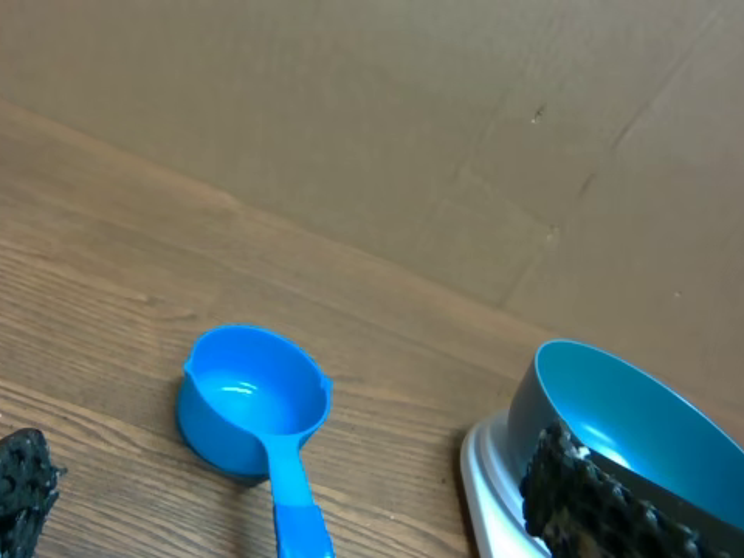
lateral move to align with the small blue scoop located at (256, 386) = left: 2.9 centimeters
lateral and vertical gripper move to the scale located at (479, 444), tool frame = right: 12.8 centimeters / down: 19.1 centimeters
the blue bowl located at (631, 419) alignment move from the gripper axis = right: 25.4 centimeters / down: 19.3 centimeters
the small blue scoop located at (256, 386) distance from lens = 33.3 centimeters
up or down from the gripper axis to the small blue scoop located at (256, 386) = down
